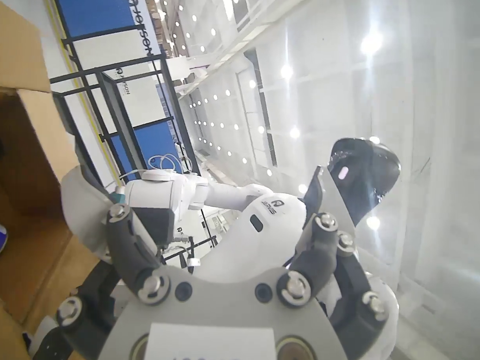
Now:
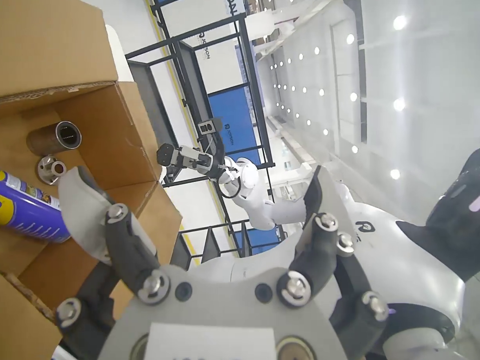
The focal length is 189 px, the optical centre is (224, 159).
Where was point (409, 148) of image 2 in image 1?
[307, 165]
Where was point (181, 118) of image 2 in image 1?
[99, 153]
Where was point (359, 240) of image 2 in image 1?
[277, 214]
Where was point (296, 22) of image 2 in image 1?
[208, 69]
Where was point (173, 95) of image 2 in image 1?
[89, 129]
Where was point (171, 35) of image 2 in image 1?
[84, 68]
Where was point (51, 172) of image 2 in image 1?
out of view
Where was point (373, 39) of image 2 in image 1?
[269, 84]
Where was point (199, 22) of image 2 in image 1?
[117, 60]
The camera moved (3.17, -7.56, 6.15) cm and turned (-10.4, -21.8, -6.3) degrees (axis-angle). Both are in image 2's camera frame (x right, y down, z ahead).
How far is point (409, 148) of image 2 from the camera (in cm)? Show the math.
Same point in image 1: (307, 165)
Lens distortion: too large to triangulate
Depth ≈ 415.3 cm
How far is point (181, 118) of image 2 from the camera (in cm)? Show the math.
Same point in image 1: (99, 153)
Lens distortion: small
With the camera's turn undone = (99, 153) rotated by (10.4, 21.8, 6.3) degrees = (186, 113)
Shift in x = 186 − 181 = 5 px, too small to triangulate
Depth ≈ 303.0 cm
